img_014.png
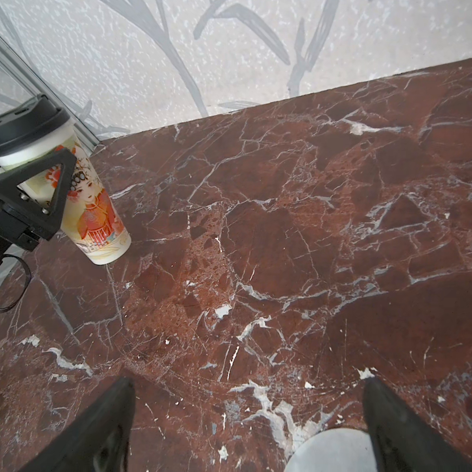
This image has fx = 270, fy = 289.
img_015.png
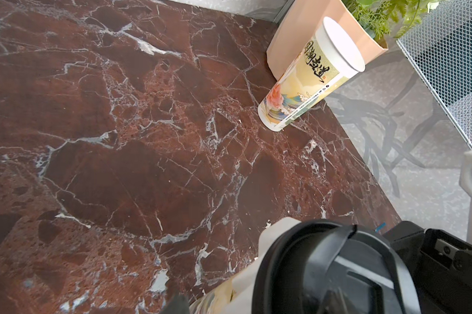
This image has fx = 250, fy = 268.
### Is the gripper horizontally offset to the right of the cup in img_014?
Yes.

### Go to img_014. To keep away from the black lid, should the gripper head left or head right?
Right.

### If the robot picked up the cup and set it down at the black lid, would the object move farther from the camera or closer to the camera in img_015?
Closer.

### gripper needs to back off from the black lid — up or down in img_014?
Down.

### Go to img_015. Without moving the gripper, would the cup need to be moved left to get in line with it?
Yes.

